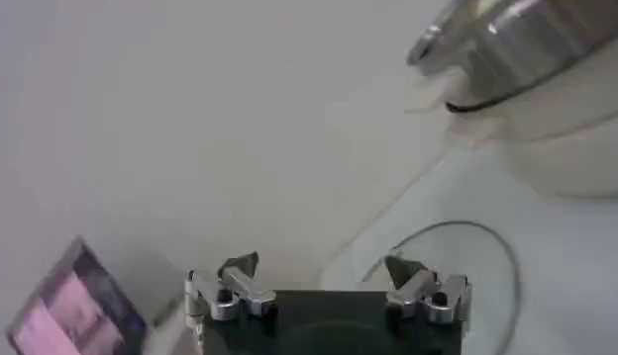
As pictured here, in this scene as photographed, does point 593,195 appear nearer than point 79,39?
Yes

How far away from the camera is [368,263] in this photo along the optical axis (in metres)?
0.617

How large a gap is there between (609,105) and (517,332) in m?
0.212

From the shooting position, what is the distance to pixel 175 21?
0.639m

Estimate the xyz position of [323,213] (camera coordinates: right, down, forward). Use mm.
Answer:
(32, 81, 740)

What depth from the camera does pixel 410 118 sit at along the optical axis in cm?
66.7

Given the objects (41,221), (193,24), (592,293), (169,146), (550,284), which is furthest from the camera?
(41,221)

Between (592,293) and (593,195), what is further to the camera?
(593,195)

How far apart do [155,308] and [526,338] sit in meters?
0.835

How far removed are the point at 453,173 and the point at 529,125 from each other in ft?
0.992

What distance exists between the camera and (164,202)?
0.763 m

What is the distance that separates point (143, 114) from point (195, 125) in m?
0.119

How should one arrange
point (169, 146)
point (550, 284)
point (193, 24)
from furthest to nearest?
1. point (169, 146)
2. point (193, 24)
3. point (550, 284)

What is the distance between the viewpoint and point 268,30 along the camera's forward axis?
639 mm

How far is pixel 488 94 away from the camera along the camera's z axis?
0.962 ft

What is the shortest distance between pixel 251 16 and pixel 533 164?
543 millimetres

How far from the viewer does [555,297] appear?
0.298 metres

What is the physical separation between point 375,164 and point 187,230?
18.39 inches

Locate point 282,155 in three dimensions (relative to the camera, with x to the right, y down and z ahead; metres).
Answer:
(-0.057, -0.047, 0.710)

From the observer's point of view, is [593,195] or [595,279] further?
[593,195]

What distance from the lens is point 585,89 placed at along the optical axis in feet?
0.811

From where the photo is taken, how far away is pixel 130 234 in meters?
0.793

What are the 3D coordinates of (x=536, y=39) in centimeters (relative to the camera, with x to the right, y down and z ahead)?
(16.4, -10.0, 23.6)
